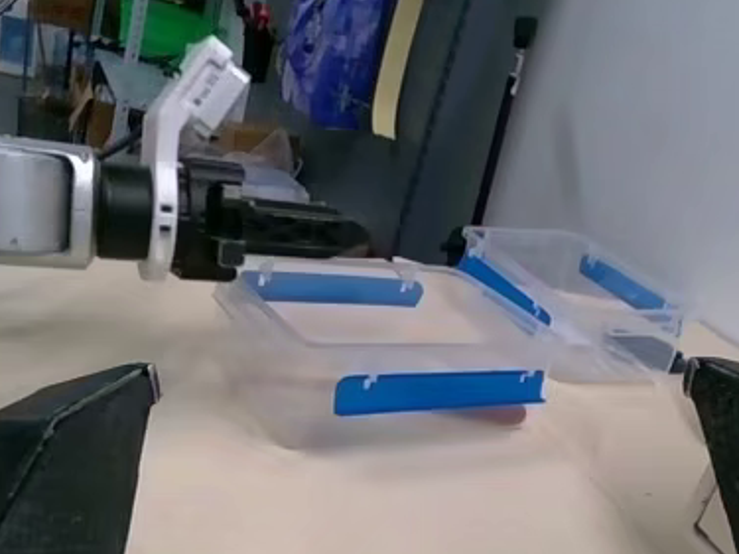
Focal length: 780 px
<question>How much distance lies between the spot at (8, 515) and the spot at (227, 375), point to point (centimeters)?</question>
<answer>approx 43.0 cm</answer>
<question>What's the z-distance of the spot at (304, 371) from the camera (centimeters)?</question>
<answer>Around 40.9 cm.</answer>
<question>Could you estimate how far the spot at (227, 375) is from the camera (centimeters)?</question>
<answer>About 48.5 cm from the camera.</answer>
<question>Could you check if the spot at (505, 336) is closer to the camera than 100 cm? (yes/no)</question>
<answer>yes</answer>
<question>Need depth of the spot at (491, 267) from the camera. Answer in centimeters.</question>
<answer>I'd estimate 68.7 cm.</answer>
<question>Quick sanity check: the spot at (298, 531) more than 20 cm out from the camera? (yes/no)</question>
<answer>yes</answer>
